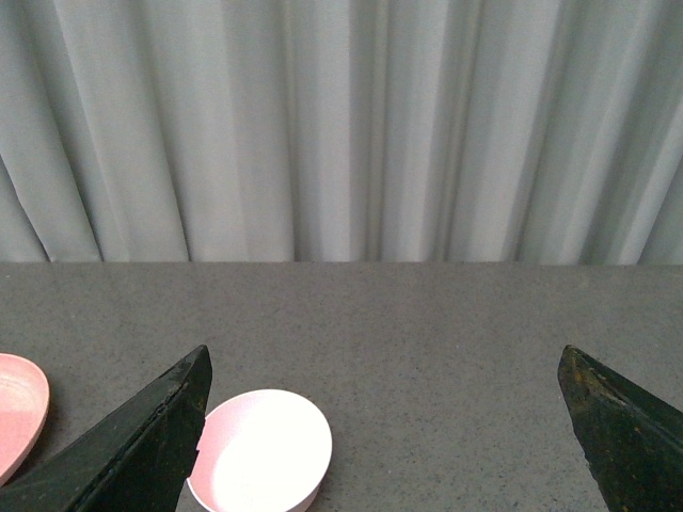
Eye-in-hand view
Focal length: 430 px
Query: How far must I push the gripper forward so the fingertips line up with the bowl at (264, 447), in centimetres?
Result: Something like 19 cm.
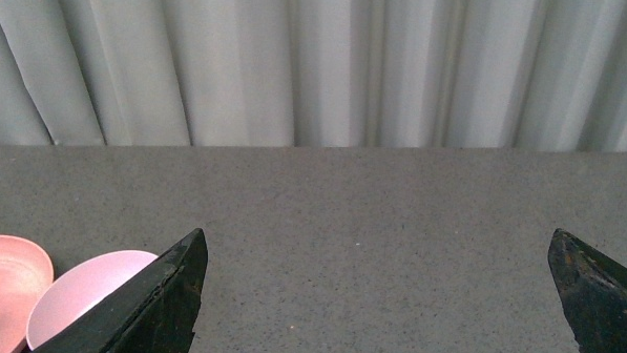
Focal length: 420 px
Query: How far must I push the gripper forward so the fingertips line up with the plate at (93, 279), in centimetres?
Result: Something like 21 cm.
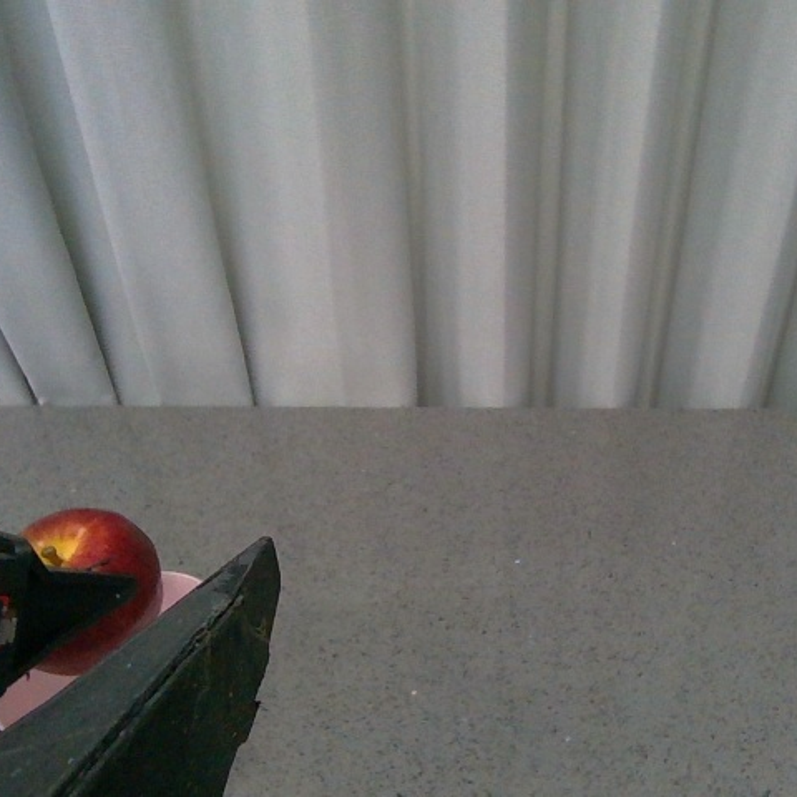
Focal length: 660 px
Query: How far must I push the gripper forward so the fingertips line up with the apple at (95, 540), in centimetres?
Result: Something like 18 cm.
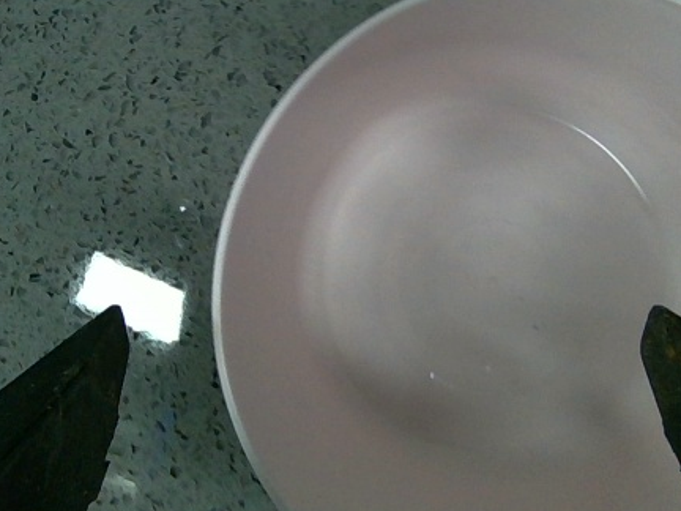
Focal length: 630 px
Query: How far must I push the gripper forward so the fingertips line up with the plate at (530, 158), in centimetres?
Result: Something like 6 cm.
